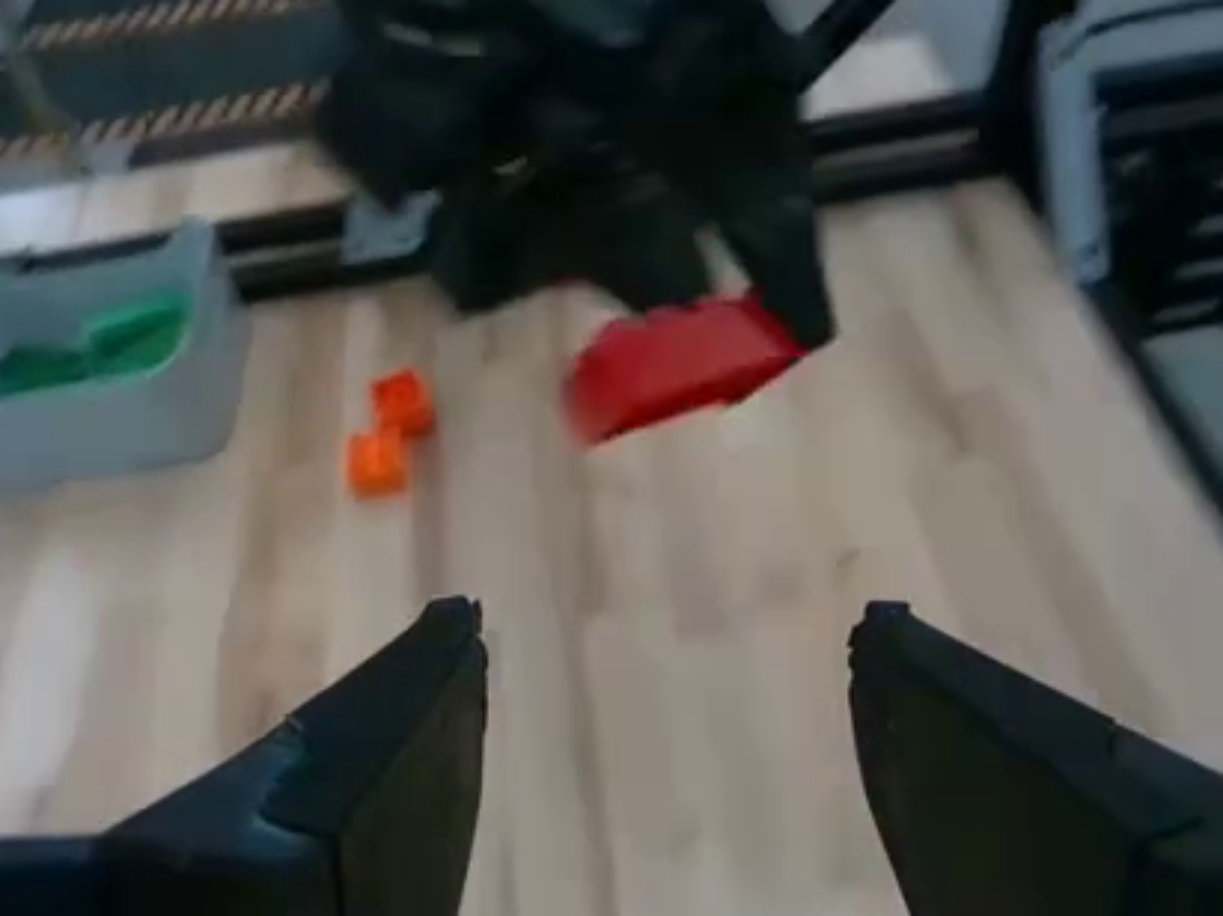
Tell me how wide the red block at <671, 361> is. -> Just about 2.8 cm.
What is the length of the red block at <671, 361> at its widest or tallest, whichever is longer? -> 6.1 cm end to end.
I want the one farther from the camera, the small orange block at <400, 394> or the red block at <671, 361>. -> The farther one is the small orange block.
